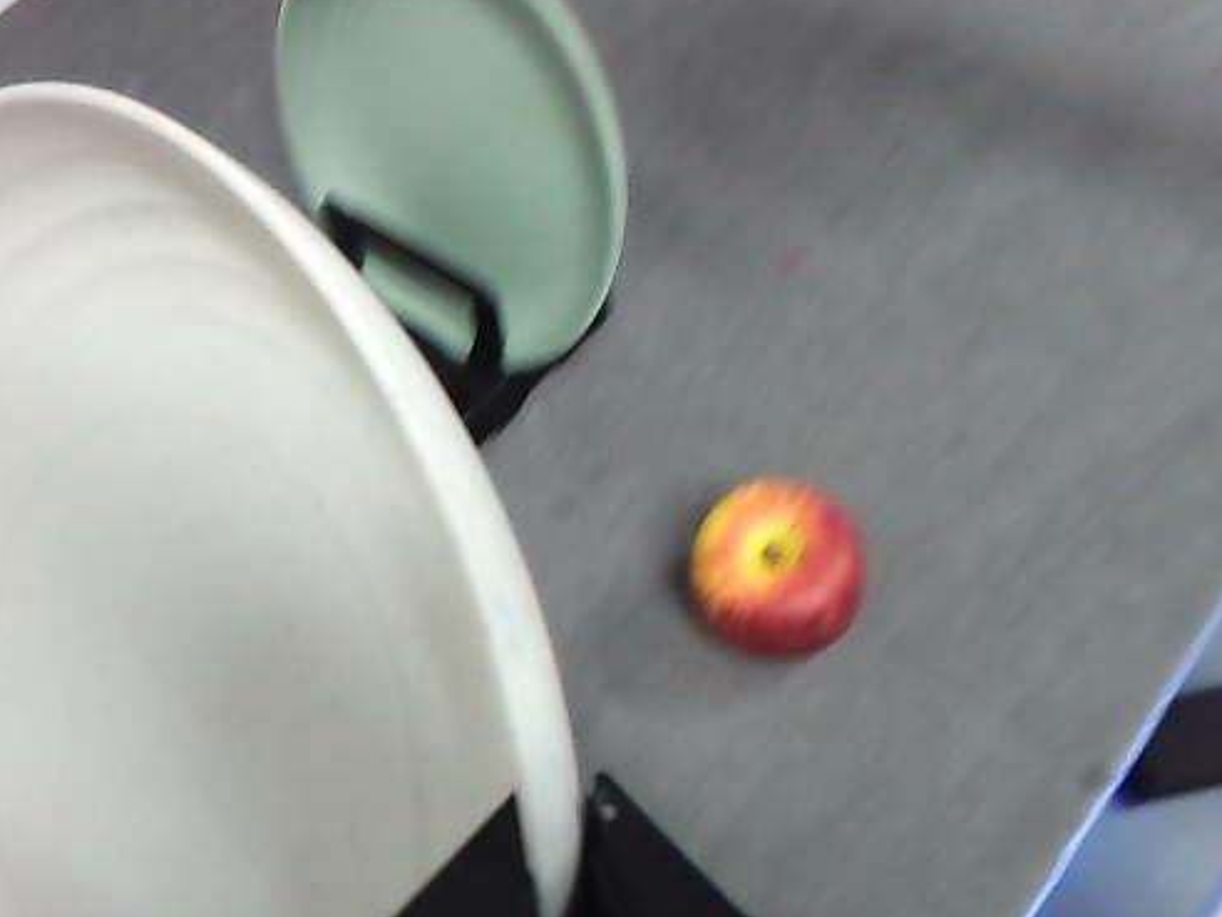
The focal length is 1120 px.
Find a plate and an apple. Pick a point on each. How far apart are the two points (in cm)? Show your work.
Plate: pixel (445, 110), depth ~ 51.7 cm
Apple: pixel (778, 547), depth ~ 48.2 cm
Gap in the image plane ~ 24.8 cm
Depth gap = 51.7 - 48.2 = 3.5 cm
Straight-line distance = sqrt(gap in the image plane**2 + depth gap**2) = sqrt(24.8**2 + 3.5**2) = 25.0 cm
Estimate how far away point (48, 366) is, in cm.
17.9
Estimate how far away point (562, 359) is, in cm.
57.1
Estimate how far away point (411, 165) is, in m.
0.545
